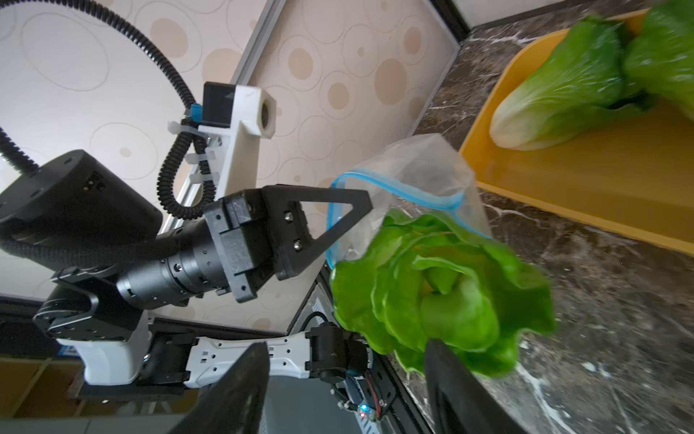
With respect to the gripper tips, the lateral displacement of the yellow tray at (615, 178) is 0.346 m right.
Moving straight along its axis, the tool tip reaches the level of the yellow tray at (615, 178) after 0.239 m.
